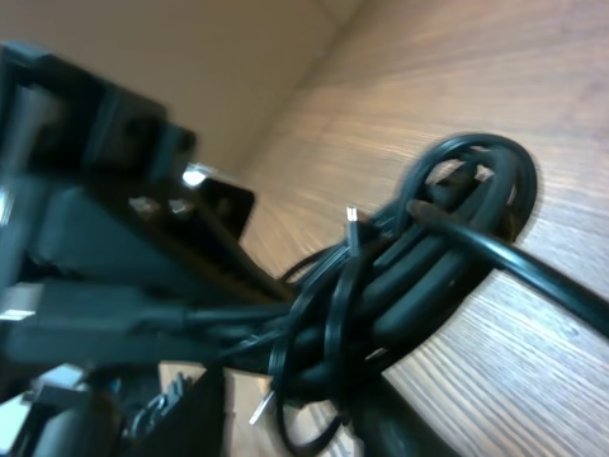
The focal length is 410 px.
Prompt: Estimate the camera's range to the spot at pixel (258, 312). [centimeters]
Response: That's 8.8 centimeters.

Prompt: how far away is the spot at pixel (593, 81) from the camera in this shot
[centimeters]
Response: 31.0 centimeters or so.

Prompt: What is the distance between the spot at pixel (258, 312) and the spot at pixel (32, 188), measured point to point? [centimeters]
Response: They're about 6.3 centimeters apart.

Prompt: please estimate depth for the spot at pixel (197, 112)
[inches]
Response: About 31.3 inches from the camera.

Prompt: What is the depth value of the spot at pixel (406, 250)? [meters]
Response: It's about 0.082 meters away.

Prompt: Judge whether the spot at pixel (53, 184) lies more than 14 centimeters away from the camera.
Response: No.

